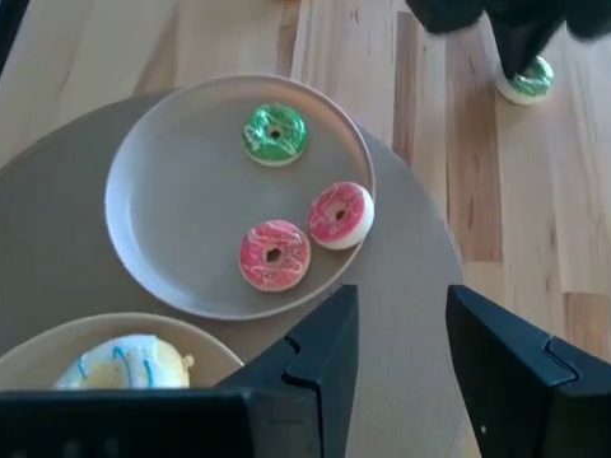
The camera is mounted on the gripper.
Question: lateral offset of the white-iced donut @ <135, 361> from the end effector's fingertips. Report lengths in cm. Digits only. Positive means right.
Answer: -13.8

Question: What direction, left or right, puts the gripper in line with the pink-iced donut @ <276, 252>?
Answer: left

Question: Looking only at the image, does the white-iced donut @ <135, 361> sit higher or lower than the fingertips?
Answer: lower

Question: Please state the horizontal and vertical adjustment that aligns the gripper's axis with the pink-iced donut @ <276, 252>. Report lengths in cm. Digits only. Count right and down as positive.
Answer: (-7.5, 5.9)

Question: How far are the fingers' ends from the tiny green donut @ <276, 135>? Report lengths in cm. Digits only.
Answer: 24.0

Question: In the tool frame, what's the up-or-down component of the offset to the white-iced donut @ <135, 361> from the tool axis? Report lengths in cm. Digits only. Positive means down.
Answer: 9.0

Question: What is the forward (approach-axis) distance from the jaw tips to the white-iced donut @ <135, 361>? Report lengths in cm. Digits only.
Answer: 8.9

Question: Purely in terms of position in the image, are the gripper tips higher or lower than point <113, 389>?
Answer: higher

